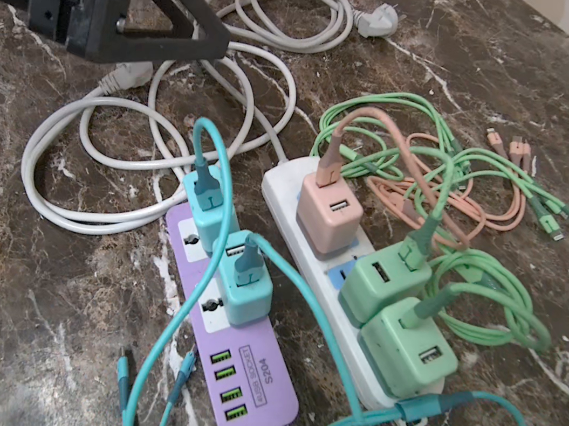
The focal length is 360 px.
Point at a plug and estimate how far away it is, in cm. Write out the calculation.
Location: (411, 358)
Edges: (373, 369), (438, 328)
Span in pixels = sqrt((438 - 373)^2 + (369 - 328)^2) = 77 px
Actual span ≈ 4.2 cm
Distance = focal length * actual span / span in pixels = 360 * 4.2 / 77 = 19.6 cm
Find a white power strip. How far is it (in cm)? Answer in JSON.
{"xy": [325, 270], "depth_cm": 25.4}
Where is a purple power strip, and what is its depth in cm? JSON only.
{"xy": [260, 407], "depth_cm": 21.0}
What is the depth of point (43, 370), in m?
0.247
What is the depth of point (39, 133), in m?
0.329
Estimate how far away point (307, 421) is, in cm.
23.5
